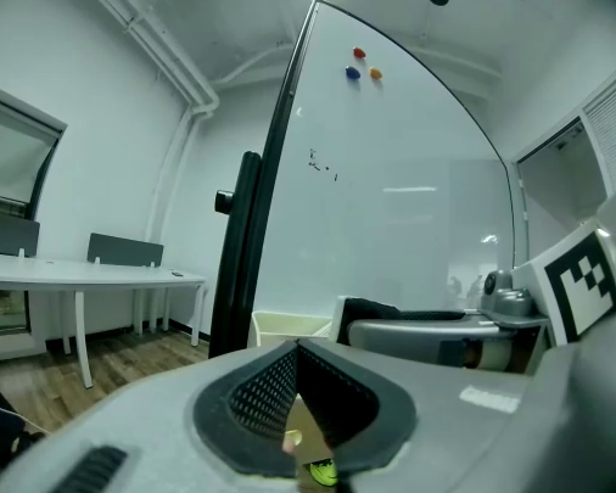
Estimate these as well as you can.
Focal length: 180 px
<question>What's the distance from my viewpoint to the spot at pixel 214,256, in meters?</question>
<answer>1.766 meters</answer>
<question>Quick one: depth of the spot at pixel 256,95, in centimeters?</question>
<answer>187.6 centimeters</answer>
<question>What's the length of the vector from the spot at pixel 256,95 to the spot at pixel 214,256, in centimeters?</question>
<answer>203.8 centimeters</answer>
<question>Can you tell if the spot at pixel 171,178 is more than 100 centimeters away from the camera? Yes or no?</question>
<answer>yes</answer>
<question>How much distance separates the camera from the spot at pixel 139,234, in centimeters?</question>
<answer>147.4 centimeters</answer>
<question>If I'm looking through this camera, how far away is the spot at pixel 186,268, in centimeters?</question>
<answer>177.7 centimeters</answer>
